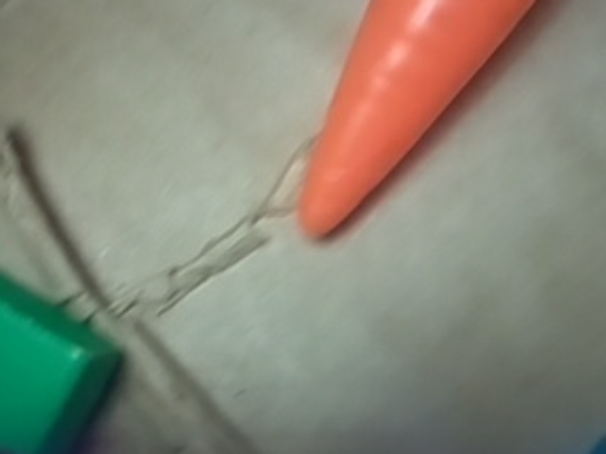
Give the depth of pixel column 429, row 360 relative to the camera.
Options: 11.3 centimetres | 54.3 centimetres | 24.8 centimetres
11.3 centimetres
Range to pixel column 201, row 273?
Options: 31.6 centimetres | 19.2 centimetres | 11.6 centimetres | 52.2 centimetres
11.6 centimetres
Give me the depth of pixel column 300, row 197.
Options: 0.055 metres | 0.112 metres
0.112 metres
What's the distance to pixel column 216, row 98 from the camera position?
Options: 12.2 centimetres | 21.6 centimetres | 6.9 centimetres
12.2 centimetres
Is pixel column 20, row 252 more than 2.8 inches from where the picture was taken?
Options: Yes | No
Yes
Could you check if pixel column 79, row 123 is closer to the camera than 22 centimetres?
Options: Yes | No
Yes
